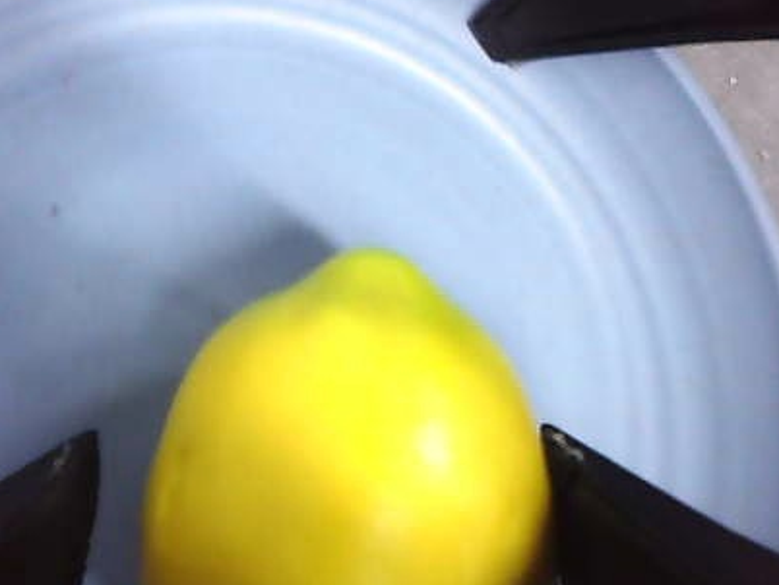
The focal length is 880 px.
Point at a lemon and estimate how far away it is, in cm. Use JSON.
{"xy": [349, 500], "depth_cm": 9.0}
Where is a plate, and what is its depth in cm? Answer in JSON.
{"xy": [53, 95], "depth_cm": 14.3}
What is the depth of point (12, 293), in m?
0.14
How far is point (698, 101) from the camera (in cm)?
16.5
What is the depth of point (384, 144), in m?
0.16
